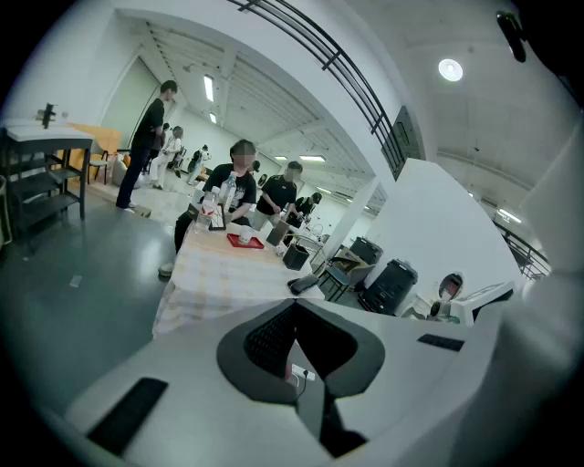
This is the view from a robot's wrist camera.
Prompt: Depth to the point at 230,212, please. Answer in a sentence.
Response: The distance between the lens and the point at 230,212 is 1.2 m.

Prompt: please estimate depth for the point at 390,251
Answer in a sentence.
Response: In camera coordinates, the point at 390,251 has a depth of 2.5 m.

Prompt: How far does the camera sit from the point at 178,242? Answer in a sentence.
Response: The camera depth at the point at 178,242 is 0.9 m.

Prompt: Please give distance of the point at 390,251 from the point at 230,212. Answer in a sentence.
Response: A straight line from the point at 390,251 to the point at 230,212 would be 3.0 m long.

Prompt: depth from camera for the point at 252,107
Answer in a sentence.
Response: Looking through the camera, the point at 252,107 is about 2.5 m away.

